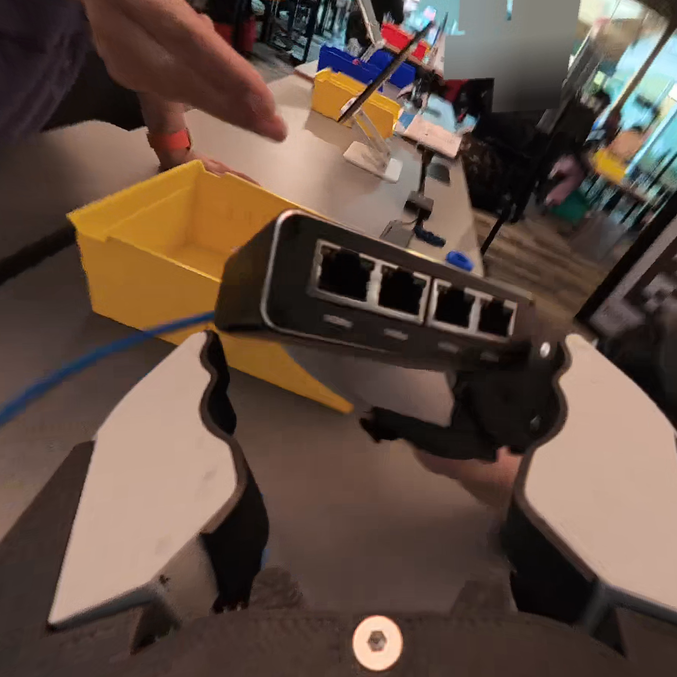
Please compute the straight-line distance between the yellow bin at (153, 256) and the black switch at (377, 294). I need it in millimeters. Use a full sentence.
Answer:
Going straight from the yellow bin at (153, 256) to the black switch at (377, 294) covers 310 millimeters.
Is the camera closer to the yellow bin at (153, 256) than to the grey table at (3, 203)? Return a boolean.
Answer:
True
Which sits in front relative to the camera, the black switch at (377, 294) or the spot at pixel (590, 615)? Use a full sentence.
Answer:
In this photo, of the black switch at (377, 294) and the spot at pixel (590, 615), the one closer to the camera is the spot at pixel (590, 615).
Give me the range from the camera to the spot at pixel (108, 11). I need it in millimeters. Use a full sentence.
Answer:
The camera sees the spot at pixel (108, 11) at a depth of 246 millimeters.
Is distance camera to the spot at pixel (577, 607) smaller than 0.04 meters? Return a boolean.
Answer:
False
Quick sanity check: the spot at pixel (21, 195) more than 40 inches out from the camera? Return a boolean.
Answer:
False
